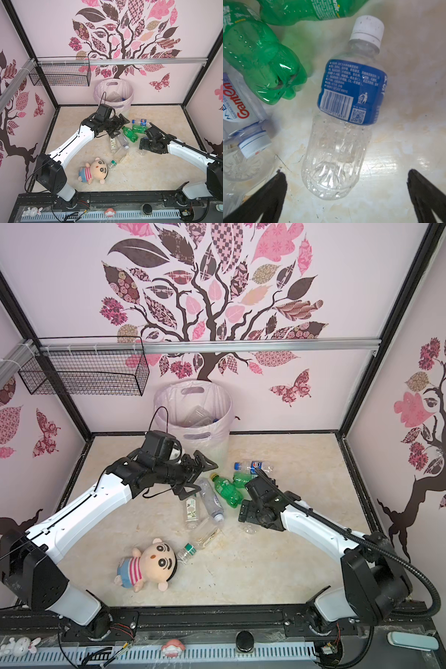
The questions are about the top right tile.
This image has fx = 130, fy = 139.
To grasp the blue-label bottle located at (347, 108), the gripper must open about 5.6 centimeters.
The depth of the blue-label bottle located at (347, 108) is 10.2 centimeters.
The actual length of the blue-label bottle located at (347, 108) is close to 16.0 centimeters.
